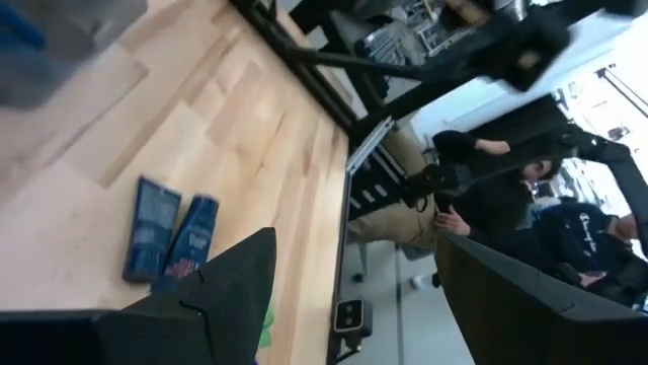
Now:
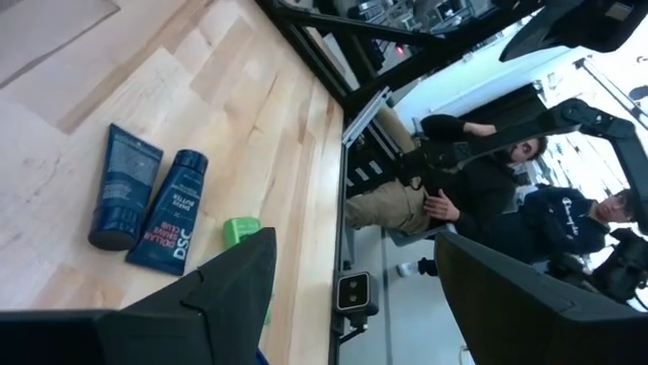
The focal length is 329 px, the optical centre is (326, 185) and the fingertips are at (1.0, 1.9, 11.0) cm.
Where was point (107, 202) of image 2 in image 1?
[137, 245]
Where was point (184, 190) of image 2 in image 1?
[199, 230]
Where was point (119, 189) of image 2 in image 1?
[146, 234]
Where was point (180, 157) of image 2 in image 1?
[195, 202]
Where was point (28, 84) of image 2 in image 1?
[79, 150]
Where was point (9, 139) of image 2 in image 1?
[64, 198]
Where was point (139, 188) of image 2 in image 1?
[161, 231]
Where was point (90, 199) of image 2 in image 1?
[124, 242]
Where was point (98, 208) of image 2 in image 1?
[130, 250]
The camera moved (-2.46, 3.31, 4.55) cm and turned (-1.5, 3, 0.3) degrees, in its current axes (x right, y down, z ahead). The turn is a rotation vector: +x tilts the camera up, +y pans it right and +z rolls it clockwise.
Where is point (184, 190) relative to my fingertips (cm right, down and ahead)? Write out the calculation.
Match in image 1: (199, 230)
Lens distortion: small
With the camera's turn undone = (199, 230) rotated by (1.5, -3, -0.3) degrees = (179, 223)
Disparity in y = 223 − 190 = 33 px
Pixels from centre = 223 − 185 = 38 px
Depth = (focal length × move down − pixels from centre × move ahead) ÷ disparity = (329 × 3.31 − 38 × 4.55) ÷ 33 = (1088.99 − 172.9) ÷ 33 = 916.09 ÷ 33 = 27.8 cm
Right of the camera = (x − centre x) × depth ÷ focal length = (184 − 326) × 27.8 ÷ 329 = -12.0 cm
Down from the camera = (y − centre y) × depth ÷ focal length = (190 − 185) × 27.8 ÷ 329 = 0.4 cm
From the fingertips = (right, down, depth) − fingertips = (-12.0, 0.4, 27.8) − (1.0, 1.9, 11.0) = (-13.0, -1.5, 16.8) cm
Is that point where the fingertips would close? no
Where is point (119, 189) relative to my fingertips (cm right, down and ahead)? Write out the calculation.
Match in image 1: (146, 234)
Lens distortion: small
With the camera's turn undone = (146, 234) rotated by (1.5, -3, -0.3) degrees = (124, 228)
Disparity in y = 228 − 189 = 39 px
Pixels from centre = 228 − 185 = 43 px
Depth = (focal length × move down − pixels from centre × move ahead) ÷ disparity = (329 × 3.31 − 43 × 4.55) ÷ 39 = (1088.99 − 195.65) ÷ 39 = 893.34 ÷ 39 = 22.9 cm
Right of the camera ≈ -14.6 cm
Down from the camera ≈ 0.2 cm
From the fingertips = (right, down, depth) − fingertips = (-14.6, 0.2, 22.9) − (1.0, 1.9, 11.0) = (-15.6, -1.7, 11.9) cm
Is that point where the fingertips would close? no
